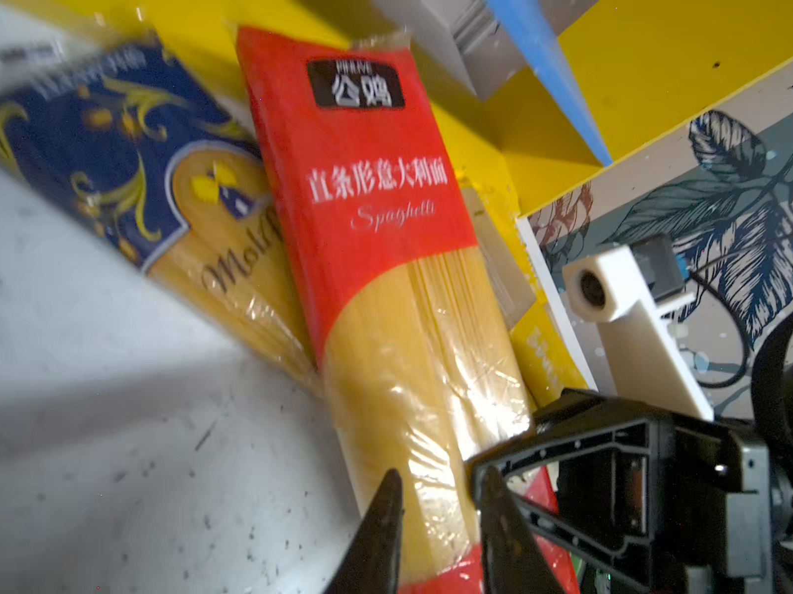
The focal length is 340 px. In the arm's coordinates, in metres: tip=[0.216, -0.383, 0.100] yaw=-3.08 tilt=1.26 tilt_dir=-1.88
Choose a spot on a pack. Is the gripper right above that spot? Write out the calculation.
Pack: at (404, 318)
Where the gripper would land: (279, 506)
Gap right in the picture ≈ 0.001 m
Gap up in the picture ≈ 0.058 m
Picture right, in the arm's axes = (cos(yaw), sin(yaw)) = (cos(-3.08), sin(-3.08)) = (-0.998, -0.062)
Picture up, in the arm's axes = (-sin(yaw), cos(yaw)) = (0.062, -0.998)
Move = gap right · picture right + gap up · picture up = 0.001 · (-0.998, -0.062) + 0.058 · (0.062, -0.998) = (0.003, -0.058) m
New position = tip + move = (0.216, -0.383) + (0.003, -0.058) = (0.219, -0.441) m
Length of the move = √(0.003² + (-0.058)²) = 0.058 m
Lined up (within 0.02 m)? 0.058 ≥ 0.02, so no
